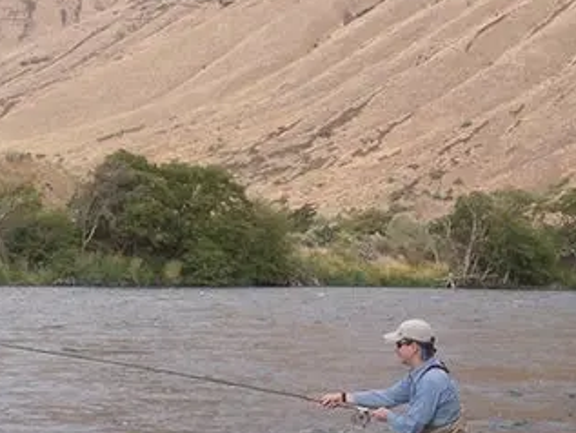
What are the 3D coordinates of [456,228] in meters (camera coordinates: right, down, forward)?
(7.46, 0.52, 60.24)

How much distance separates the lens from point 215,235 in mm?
54037

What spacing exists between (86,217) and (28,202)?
2281 millimetres

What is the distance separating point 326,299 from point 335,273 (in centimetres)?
1313

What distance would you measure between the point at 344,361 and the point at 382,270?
36.2m

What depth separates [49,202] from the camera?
6894cm

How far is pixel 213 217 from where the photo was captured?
2134 inches

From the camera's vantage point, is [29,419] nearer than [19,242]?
Yes

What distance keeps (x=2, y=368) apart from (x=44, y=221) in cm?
3146

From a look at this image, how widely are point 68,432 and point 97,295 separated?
93.0 ft

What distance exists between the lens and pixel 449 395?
1142cm

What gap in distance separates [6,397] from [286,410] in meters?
3.61

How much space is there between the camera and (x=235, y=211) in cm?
5448

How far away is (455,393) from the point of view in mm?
11499

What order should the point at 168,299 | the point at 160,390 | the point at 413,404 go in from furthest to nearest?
1. the point at 168,299
2. the point at 160,390
3. the point at 413,404

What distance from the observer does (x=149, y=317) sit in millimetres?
33082

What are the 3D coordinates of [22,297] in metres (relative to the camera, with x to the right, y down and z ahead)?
(-7.74, 2.36, 40.37)

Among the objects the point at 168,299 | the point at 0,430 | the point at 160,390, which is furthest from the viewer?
the point at 168,299

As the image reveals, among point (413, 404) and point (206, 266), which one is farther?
point (206, 266)

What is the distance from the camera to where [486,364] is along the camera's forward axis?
23.2 m

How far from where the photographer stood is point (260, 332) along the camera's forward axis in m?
29.3

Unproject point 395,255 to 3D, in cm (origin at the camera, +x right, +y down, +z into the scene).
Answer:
(494, 180, 6299)

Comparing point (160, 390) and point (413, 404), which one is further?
point (160, 390)
